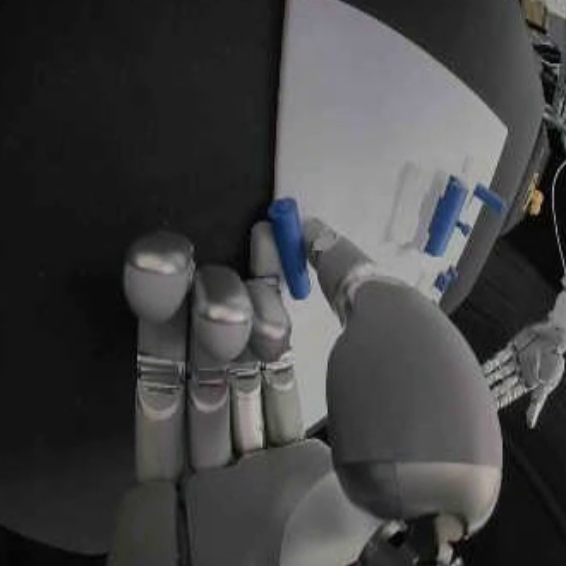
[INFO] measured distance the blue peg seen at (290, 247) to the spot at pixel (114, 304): 10.1 cm.
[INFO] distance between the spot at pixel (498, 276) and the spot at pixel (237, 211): 251.5 cm.
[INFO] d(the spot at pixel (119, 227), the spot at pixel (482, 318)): 198.0 cm.
